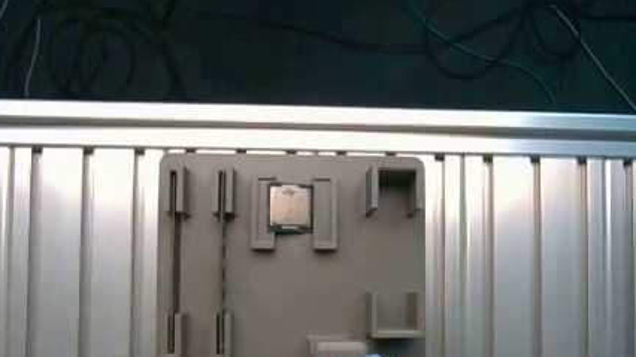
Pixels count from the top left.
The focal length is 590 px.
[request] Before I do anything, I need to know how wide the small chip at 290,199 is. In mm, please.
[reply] 32 mm.
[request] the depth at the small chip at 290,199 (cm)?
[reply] 45.3 cm.
